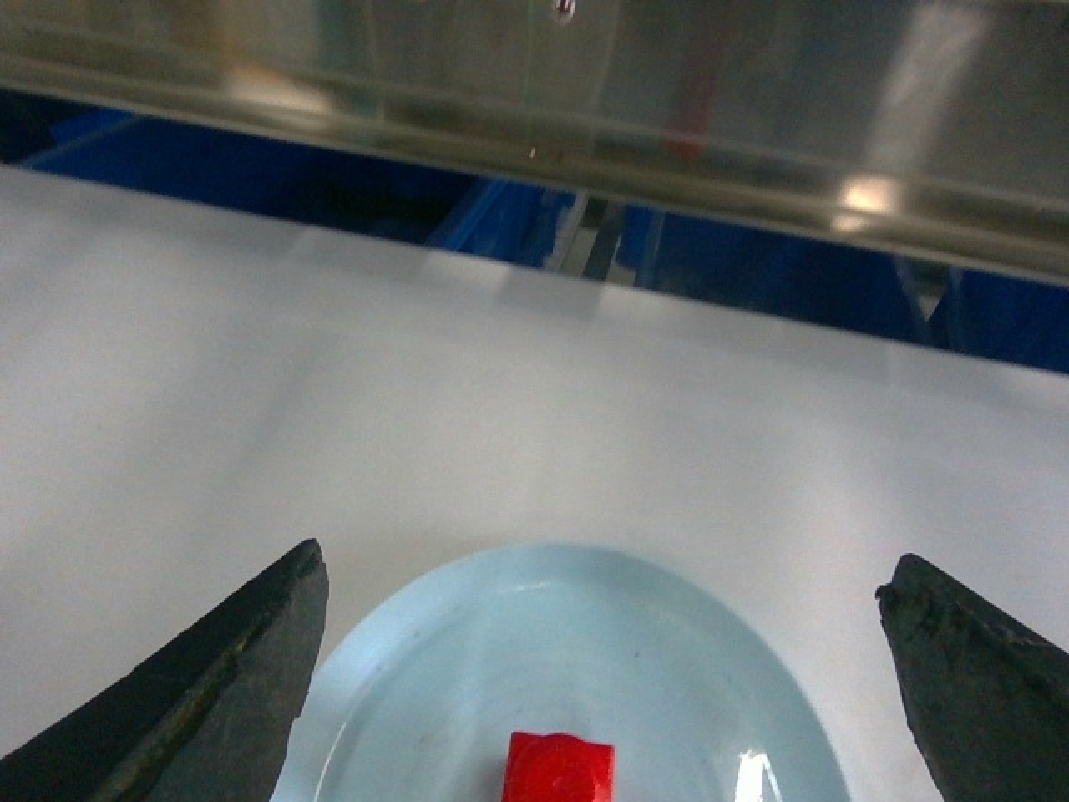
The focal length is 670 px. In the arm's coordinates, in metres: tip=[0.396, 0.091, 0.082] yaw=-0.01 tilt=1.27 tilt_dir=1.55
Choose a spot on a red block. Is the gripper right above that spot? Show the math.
Red block: at (558, 767)
Spot straight below the gripper: (563, 758)
Error right in the image ≈ -0.002 m
Error up in the image ≈ -0.002 m
Image right, in the arm's axes = (cos(yaw), sin(yaw)) = (cos(-0.01), sin(-0.01)) = (1.000, -0.010)
Image up, in the arm's axes = (-sin(yaw), cos(yaw)) = (0.010, 1.000)
Move = error right × image right + error up × image up = -0.002 × (1.000, -0.010) + (-0.002) × (0.010, 1.000) = (-0.002, -0.002) m
Target = tip + move = (0.396, 0.091) + (-0.002, -0.002) = (0.394, 0.089) m
Length of the move = √((-0.002)² + (-0.002)²) = 0.003 m
Lined up (within 0.02 m)? 0.003 < 0.02, so yes
